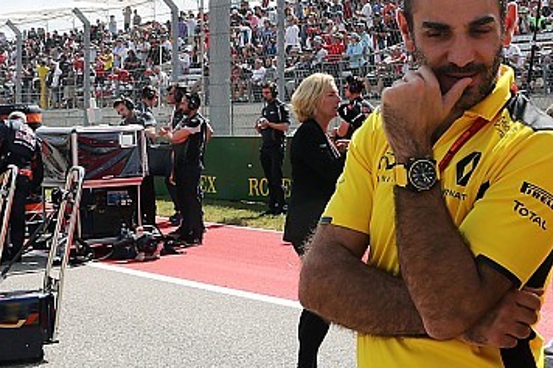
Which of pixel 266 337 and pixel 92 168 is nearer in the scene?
pixel 266 337

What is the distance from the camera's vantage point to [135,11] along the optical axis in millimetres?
22938

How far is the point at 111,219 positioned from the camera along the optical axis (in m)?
14.0

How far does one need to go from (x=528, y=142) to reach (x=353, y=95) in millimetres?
11128

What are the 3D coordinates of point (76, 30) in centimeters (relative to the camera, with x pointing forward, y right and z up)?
(2365, -428, 333)

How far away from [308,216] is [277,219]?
1011 cm

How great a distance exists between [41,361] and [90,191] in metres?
6.25

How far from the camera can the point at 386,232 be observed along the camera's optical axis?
233 cm

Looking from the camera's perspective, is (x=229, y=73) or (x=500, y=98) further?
(x=229, y=73)

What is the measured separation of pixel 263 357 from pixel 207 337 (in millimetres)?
946

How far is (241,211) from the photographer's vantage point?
1810 centimetres

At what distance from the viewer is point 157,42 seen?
24453mm

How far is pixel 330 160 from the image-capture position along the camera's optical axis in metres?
6.45

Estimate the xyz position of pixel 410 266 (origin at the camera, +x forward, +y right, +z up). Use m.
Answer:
(2.09, 0.27, -0.16)

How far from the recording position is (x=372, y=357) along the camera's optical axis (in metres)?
2.31

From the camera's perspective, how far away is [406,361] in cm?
220

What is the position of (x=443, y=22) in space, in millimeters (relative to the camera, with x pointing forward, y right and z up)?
(2218, 352, 342)

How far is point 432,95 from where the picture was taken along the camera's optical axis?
84.6 inches

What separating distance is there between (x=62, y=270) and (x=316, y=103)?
2856mm

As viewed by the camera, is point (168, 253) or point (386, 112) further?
point (168, 253)

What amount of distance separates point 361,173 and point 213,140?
57.8 ft

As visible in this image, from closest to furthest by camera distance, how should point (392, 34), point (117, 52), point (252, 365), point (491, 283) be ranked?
point (491, 283)
point (252, 365)
point (392, 34)
point (117, 52)

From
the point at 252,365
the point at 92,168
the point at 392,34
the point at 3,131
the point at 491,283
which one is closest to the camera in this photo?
the point at 491,283
